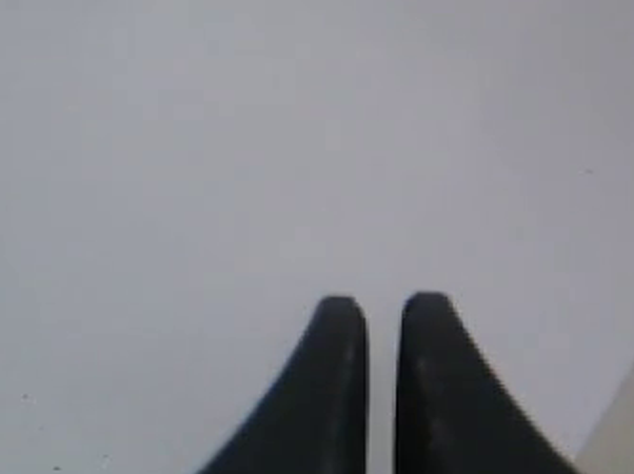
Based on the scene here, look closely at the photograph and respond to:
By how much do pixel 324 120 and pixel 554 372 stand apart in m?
0.258

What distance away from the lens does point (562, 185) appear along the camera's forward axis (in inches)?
26.14

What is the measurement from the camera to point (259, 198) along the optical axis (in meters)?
0.693

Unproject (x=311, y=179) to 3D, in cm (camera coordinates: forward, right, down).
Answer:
(68.3, -0.4, -4.1)

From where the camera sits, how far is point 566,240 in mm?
678

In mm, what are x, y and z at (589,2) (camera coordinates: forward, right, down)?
(616, 186, -159)

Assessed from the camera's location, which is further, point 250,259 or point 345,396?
point 250,259

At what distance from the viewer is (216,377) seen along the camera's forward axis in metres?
0.748

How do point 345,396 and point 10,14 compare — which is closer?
point 345,396

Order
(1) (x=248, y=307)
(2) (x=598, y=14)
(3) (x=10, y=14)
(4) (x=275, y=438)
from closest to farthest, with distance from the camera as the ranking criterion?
(4) (x=275, y=438), (2) (x=598, y=14), (3) (x=10, y=14), (1) (x=248, y=307)

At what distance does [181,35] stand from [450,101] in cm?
19.5

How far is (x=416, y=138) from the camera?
0.664m

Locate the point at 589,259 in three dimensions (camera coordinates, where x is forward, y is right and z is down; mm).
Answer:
(682, 198, 17)

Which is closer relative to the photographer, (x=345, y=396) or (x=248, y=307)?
(x=345, y=396)

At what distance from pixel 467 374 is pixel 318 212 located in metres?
0.596

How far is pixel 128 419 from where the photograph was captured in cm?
77.0

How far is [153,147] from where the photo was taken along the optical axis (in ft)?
2.260

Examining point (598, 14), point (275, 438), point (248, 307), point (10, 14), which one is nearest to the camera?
point (275, 438)

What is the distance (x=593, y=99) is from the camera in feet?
2.098

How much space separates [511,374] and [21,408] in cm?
38.0

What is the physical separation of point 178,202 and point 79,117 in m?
0.094

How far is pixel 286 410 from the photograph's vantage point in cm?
9.2

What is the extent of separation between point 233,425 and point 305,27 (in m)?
0.317
